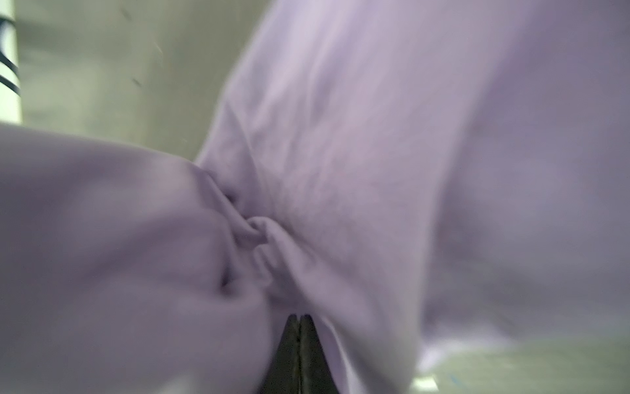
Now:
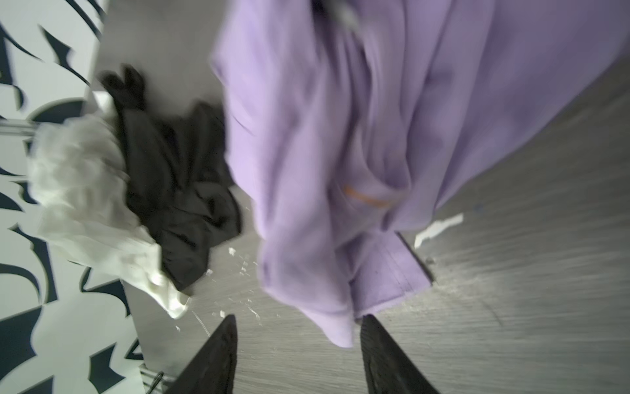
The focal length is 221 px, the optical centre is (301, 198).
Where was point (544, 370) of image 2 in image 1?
out of view
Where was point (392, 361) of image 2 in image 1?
on the gripper
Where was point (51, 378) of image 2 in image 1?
out of view
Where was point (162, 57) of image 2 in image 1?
[88, 135]
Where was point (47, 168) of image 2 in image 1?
out of view
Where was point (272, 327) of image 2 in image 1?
out of view
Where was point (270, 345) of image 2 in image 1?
out of view
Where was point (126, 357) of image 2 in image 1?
out of view
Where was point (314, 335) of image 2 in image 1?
out of view
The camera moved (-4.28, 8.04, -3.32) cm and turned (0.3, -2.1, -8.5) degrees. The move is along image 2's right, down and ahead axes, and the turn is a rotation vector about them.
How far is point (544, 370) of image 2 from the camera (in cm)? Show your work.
In image 1: out of view, so can't triangulate
Estimated depth ≈ 12.1 cm
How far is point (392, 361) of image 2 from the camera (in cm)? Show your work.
In image 1: it moves with the camera, so can't triangulate
Estimated depth ≈ 6.9 cm
